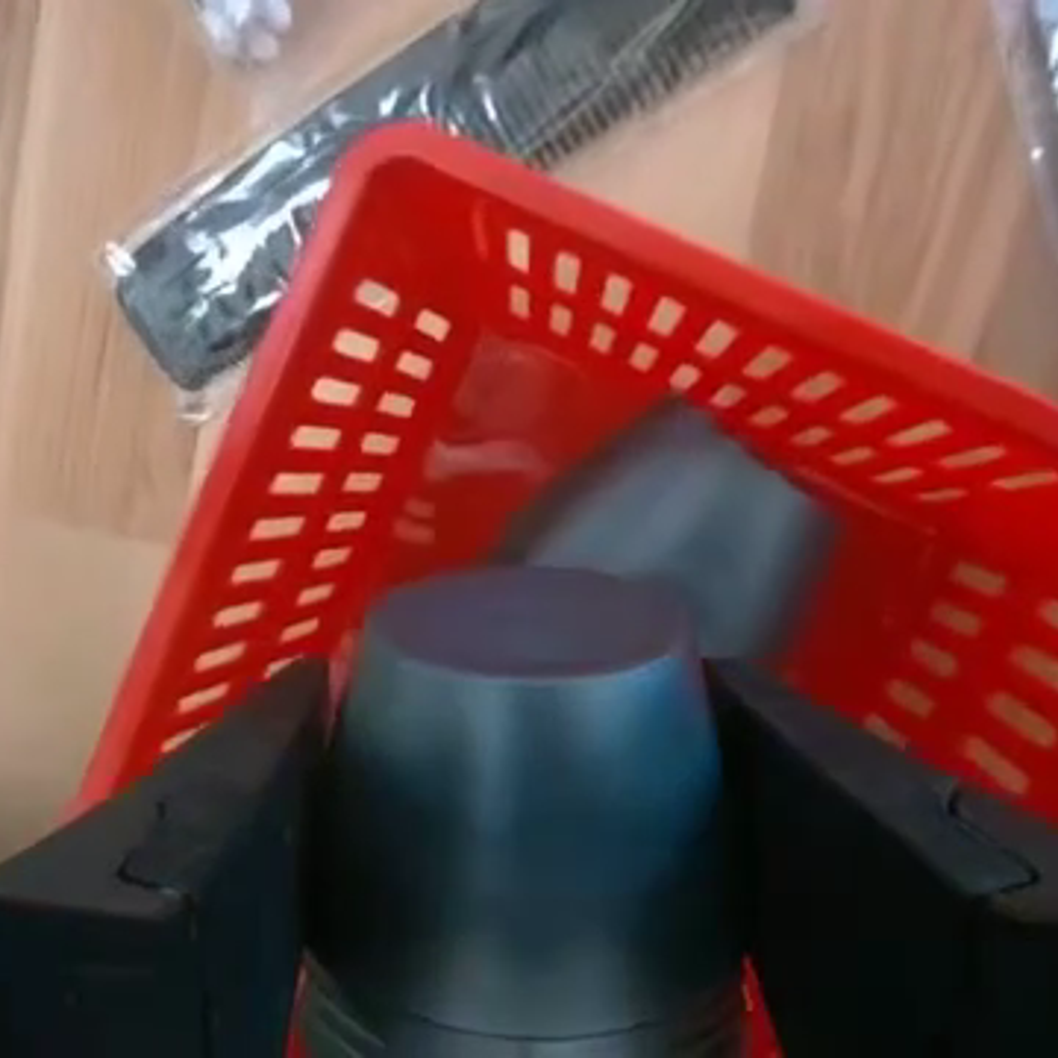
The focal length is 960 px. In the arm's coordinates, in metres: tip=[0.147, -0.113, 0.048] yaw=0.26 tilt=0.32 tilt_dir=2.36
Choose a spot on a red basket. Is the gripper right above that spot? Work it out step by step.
Red basket: at (1024, 589)
Spot straight below the gripper: (529, 704)
Offset right in the picture ≈ 0.068 m
Offset up in the picture ≈ 0.009 m
Picture right, in the arm's axes = (cos(yaw), sin(yaw)) = (cos(0.26), sin(0.26)) = (0.966, 0.257)
Picture up, in the arm's axes = (-sin(yaw), cos(yaw)) = (-0.257, 0.966)
Move = offset right * picture right + offset up * picture up = 0.068 * (0.966, 0.257) + 0.009 * (-0.257, 0.966) = (0.063, 0.026) m
Goal = tip + move = (0.147, -0.113) + (0.063, 0.026) = (0.210, -0.087) m
Distance to move = sqrt(0.063^2 + 0.026^2) = 0.068 m
Lined up (within 0.02 m)? 0.068 >= 0.02, so no
